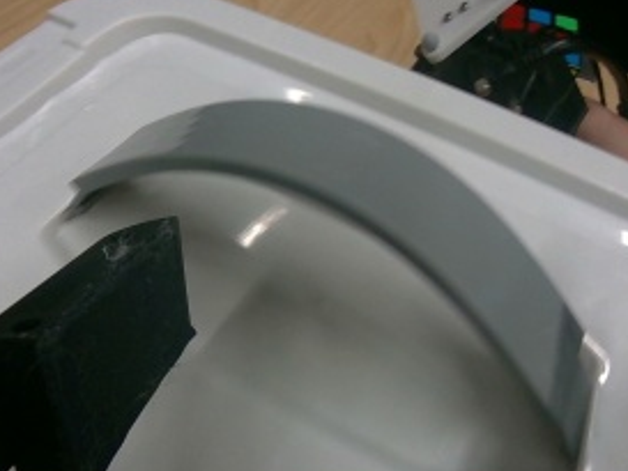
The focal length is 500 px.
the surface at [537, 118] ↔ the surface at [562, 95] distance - 14 mm
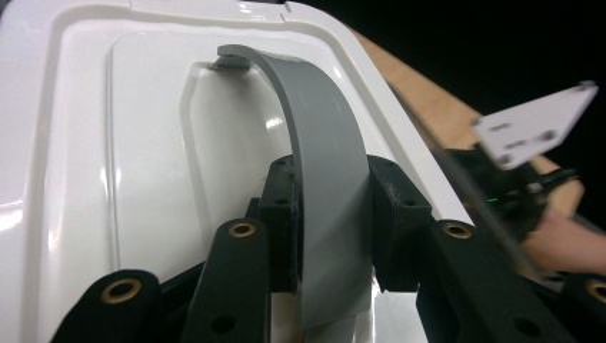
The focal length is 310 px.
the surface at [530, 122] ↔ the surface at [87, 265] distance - 272 mm
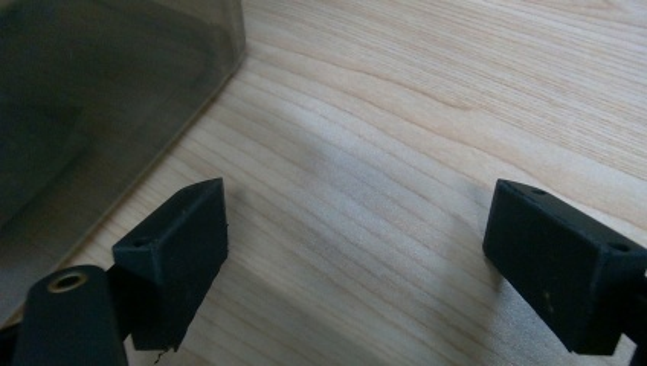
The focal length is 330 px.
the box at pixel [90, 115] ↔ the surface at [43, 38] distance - 21 mm
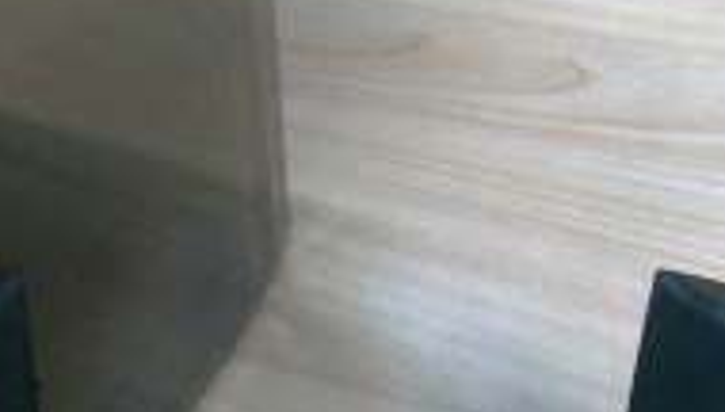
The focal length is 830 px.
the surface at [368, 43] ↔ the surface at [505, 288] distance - 87 mm
